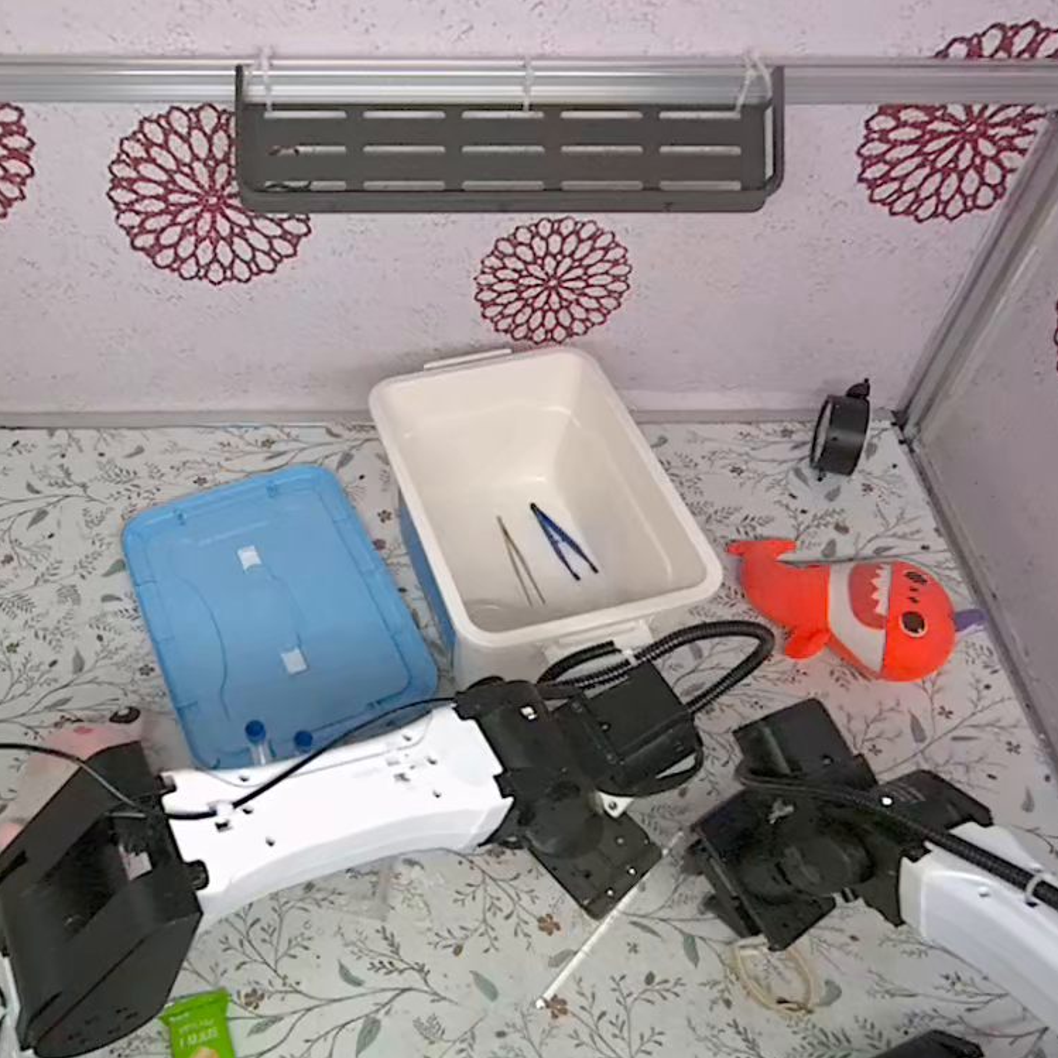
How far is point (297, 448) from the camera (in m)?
1.217
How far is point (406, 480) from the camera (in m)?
0.954
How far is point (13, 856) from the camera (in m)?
0.506
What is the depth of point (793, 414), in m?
1.249
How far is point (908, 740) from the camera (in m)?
0.980
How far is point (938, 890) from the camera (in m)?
0.564
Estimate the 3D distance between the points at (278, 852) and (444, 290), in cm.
79.8
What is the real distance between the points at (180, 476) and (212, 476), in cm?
3.7
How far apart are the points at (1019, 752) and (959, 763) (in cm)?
5.7
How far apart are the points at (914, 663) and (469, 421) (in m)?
0.474
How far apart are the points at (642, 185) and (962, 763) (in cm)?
60.5
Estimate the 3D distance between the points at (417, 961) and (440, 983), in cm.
2.5
